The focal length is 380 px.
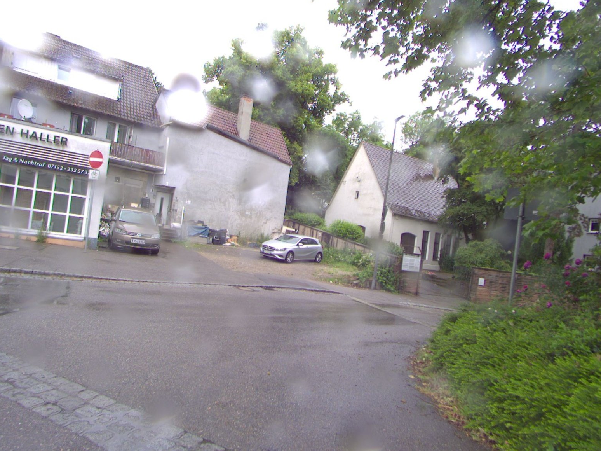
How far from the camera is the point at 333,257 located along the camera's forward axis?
913 inches

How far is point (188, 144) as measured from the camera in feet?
81.7

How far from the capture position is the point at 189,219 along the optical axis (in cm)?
2517

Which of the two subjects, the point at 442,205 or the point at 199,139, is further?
the point at 442,205

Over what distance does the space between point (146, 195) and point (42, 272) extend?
17616 millimetres

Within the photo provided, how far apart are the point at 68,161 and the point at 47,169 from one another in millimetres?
1258

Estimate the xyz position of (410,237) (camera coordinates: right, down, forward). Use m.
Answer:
(9.05, 0.98, 32.00)

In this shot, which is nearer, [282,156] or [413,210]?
[282,156]

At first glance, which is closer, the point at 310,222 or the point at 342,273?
the point at 342,273

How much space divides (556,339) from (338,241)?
20.3 meters

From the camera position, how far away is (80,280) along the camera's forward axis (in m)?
8.18

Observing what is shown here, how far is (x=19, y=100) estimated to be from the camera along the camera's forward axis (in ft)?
68.2

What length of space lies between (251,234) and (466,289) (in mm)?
14274

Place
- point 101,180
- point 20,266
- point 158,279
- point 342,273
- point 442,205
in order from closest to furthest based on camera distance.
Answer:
point 20,266 < point 158,279 < point 101,180 < point 342,273 < point 442,205

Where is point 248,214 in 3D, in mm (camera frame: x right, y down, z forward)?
(-3701, -747, 27374)

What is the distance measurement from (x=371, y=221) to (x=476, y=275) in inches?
493

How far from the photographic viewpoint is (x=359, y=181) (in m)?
34.5

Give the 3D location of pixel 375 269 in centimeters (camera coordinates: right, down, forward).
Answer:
(385, 219, 1994)

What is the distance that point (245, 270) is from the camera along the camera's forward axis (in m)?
15.9

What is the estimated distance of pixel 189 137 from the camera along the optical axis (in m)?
24.9

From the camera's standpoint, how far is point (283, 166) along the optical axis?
28619mm

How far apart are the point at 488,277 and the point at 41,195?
69.4 feet

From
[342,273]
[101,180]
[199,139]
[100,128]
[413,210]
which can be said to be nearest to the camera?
[101,180]
